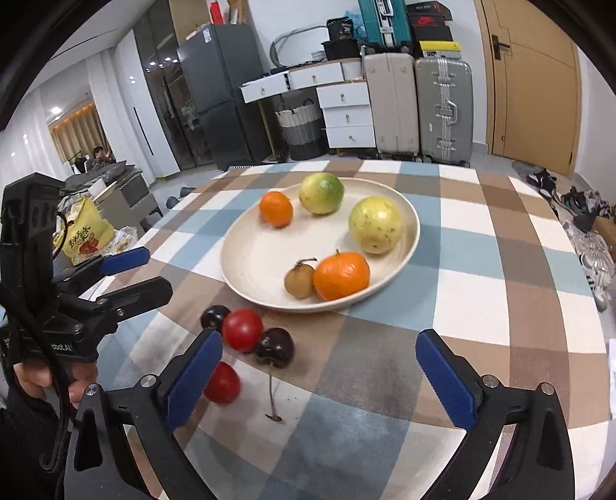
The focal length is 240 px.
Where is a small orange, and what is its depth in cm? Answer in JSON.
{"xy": [343, 275], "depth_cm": 15.7}
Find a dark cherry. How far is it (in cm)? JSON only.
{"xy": [277, 346], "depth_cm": 14.5}
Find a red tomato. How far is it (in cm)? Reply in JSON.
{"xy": [223, 386], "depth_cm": 12.6}
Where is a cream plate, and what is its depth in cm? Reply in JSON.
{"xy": [257, 254], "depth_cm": 24.7}
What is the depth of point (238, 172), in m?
0.484
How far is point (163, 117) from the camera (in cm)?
182.7
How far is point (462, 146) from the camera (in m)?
1.105
